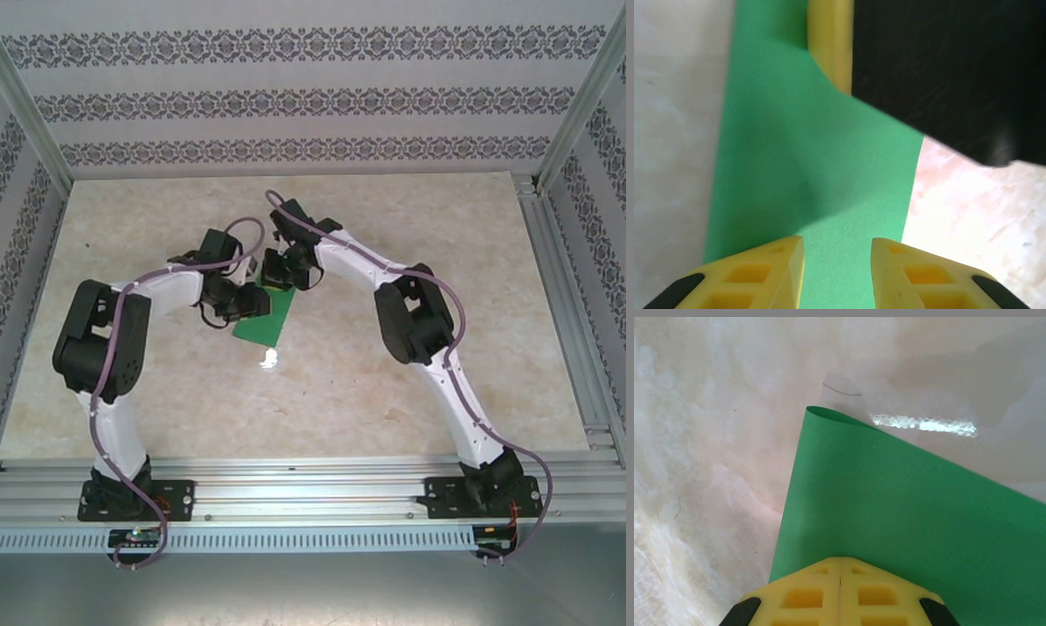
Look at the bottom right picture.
Q1. how about the paper located at column 904, row 503, is it farther than 100 mm from the camera
Yes or no?
A1. No

Q2. Report the point-to-point distance between the surface at column 672, row 401 and the paper located at column 904, row 503. Reply in plain English.
A2. Around 125 mm, point to point.

Q3. What's the length of the vector from the surface at column 850, row 588 to the surface at column 687, row 371? Reply in plain English.
A3. My estimate is 115 mm.

Q4. distance camera the surface at column 672, row 401
Reply in plain English.
A4. It's roughly 126 mm from the lens.

Q5. Out of the surface at column 687, row 371 and the surface at column 802, row 396, which one is the farther away? Reply in plain English.
A5. I'd go with the surface at column 687, row 371.

Q6. I wonder if the surface at column 850, row 588 is further away from the camera than the surface at column 643, row 508. Yes or no?
A6. No

Q7. I want to know how far the surface at column 802, row 396 is from the surface at column 788, row 328. Reply in plain English.
A7. Estimated: 21 mm.

Q8. Would the surface at column 812, row 491 be more than 60 mm from the camera in this shot? Yes or no?
A8. Yes

